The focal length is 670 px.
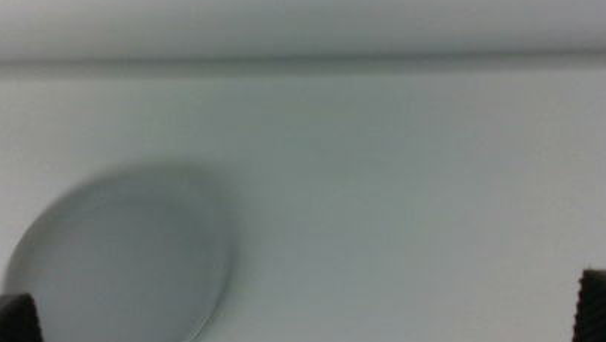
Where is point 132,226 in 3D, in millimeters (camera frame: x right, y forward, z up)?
(-149, 583, -48)

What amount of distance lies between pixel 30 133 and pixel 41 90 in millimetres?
58

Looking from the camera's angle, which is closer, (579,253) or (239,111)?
(579,253)

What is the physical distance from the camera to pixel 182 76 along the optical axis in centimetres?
69.6

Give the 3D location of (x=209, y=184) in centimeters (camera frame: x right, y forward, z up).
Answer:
(-8.4, 60.5, -1.2)

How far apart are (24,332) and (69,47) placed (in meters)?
0.684

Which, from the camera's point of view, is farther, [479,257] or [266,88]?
[266,88]

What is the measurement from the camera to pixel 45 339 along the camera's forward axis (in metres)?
0.530

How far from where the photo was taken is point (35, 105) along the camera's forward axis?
686mm

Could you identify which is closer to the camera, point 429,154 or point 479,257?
point 479,257

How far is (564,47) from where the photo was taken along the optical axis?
669 mm

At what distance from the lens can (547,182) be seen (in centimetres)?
55.3

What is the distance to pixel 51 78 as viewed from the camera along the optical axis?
706 millimetres

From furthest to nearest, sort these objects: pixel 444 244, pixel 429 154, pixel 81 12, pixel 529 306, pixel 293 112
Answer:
1. pixel 81 12
2. pixel 293 112
3. pixel 429 154
4. pixel 444 244
5. pixel 529 306

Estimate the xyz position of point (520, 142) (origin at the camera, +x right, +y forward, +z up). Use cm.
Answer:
(18.4, 58.2, 2.4)

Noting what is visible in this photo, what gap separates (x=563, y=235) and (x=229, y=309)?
263mm

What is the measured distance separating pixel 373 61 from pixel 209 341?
333 mm

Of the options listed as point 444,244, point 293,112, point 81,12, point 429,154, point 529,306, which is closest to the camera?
point 529,306

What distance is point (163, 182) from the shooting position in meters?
0.600

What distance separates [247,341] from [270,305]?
34 millimetres

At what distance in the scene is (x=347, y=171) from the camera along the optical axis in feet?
1.947

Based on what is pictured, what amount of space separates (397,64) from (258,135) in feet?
0.525

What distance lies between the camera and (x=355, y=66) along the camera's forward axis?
2.249 ft
